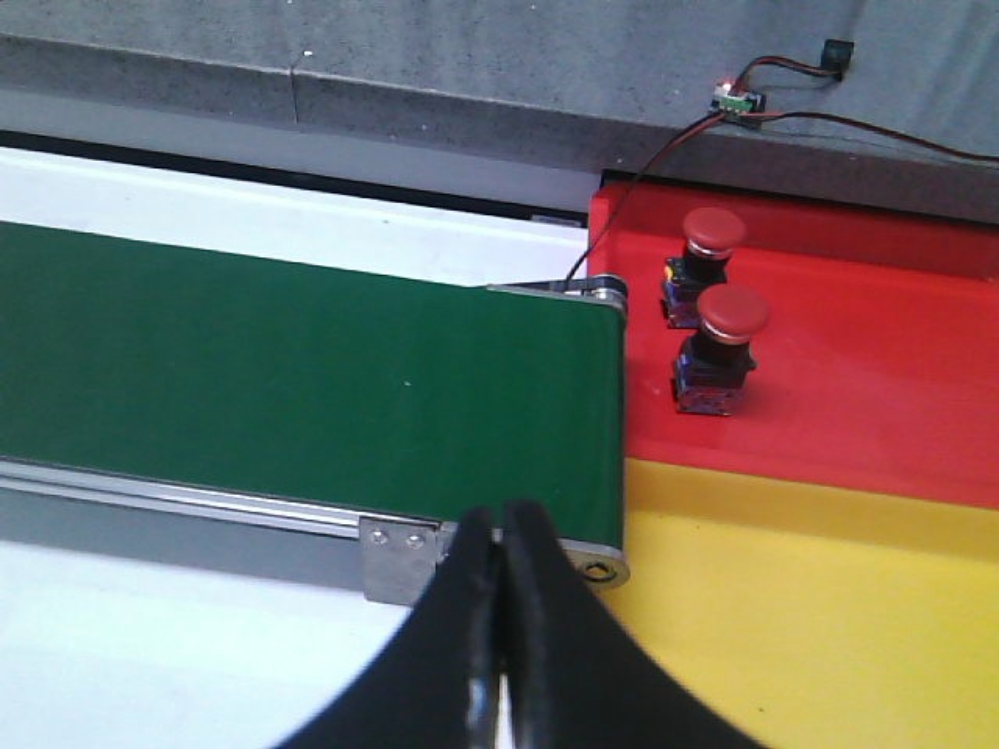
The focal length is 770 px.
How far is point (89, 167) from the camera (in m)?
0.59
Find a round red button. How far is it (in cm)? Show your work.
Position in the image: (715, 230)
Opposite edges: (682, 229), (745, 229)
Size in pixels = 745 - 682 = 63 px
Actual size: about 3.7 cm
Depth = focal length * actual size / size in pixels = 770 * 3.7 / 63 = 45.2 cm
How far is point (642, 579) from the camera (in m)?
0.38
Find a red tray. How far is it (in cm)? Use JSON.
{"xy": [871, 394], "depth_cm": 48.2}
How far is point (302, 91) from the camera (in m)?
0.53
